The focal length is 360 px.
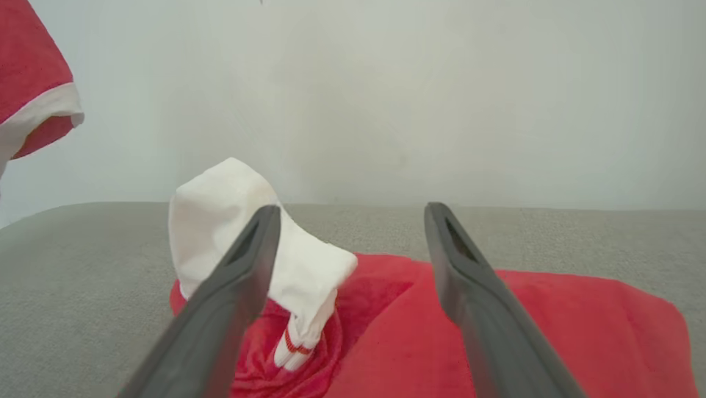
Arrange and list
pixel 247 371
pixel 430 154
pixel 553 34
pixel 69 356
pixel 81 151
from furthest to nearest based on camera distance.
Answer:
pixel 81 151
pixel 430 154
pixel 553 34
pixel 69 356
pixel 247 371

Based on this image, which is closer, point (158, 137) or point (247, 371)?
point (247, 371)

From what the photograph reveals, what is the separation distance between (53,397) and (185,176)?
51.5 centimetres

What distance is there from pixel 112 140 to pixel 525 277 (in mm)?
776

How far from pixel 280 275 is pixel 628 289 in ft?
0.56

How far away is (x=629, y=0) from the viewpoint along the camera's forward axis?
39.4 cm

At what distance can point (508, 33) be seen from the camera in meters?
0.44

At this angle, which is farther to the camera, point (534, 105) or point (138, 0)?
point (138, 0)

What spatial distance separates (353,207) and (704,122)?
44.4 cm

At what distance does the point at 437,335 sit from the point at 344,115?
43.2cm

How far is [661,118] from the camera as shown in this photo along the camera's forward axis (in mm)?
428

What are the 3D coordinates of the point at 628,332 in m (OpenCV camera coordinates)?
(0.121, 0.058, 0.149)

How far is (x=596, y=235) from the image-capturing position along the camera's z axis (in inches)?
12.03

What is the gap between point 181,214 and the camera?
0.19m

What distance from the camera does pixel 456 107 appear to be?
497 mm

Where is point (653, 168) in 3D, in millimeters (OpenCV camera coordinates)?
(396, -41, 452)

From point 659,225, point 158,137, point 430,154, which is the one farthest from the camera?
point 158,137

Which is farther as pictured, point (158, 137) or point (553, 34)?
point (158, 137)

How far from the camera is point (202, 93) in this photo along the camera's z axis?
0.61 m

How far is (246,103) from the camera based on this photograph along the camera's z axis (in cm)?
59.0

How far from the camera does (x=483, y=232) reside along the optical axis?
0.33 metres

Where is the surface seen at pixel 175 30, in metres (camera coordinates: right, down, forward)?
(-0.281, -0.266, 0.575)

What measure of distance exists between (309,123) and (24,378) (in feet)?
1.44
